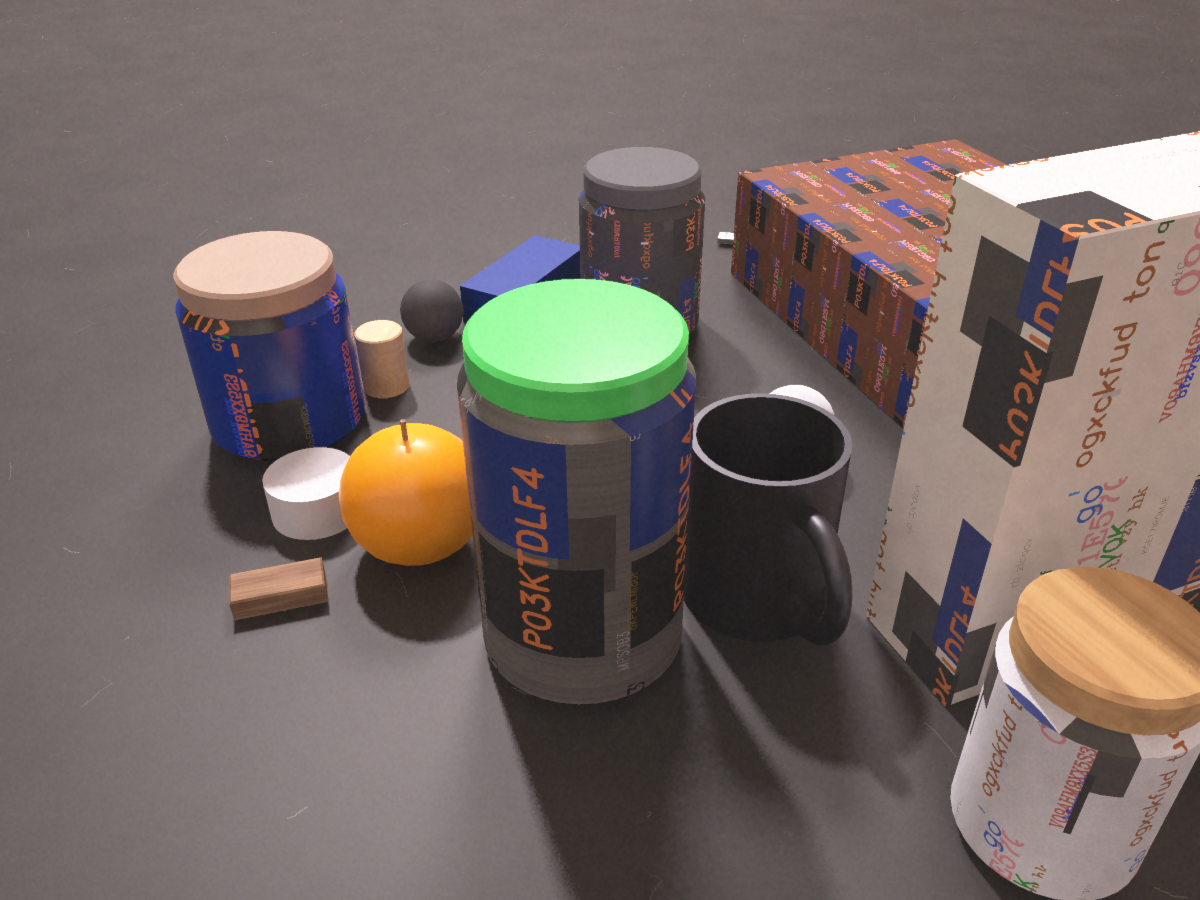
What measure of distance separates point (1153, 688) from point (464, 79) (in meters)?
1.029

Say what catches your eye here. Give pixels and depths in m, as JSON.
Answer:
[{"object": "ball", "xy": [431, 310], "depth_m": 0.627}, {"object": "jar", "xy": [645, 224], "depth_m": 0.589}]

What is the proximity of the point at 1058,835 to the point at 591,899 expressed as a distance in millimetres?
152

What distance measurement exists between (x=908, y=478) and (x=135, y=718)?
322 mm

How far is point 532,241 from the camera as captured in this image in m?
0.715

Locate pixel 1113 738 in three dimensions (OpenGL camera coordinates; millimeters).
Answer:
(149, -84, -293)

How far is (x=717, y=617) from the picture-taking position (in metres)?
0.439

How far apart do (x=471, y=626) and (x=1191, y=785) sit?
29.0 cm

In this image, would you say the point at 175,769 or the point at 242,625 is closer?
the point at 175,769

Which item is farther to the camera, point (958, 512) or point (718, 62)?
point (718, 62)

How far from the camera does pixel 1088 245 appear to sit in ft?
0.963

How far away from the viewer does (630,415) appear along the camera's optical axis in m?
0.335

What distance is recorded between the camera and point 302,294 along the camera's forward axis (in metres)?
0.504

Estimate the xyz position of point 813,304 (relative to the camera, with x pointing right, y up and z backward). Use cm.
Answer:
(13.3, 9.1, -63.2)

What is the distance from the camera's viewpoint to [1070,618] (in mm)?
309

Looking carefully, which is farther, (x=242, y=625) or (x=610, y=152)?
(x=610, y=152)

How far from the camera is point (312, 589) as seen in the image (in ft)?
1.486

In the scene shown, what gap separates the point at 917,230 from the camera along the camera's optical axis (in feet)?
1.986
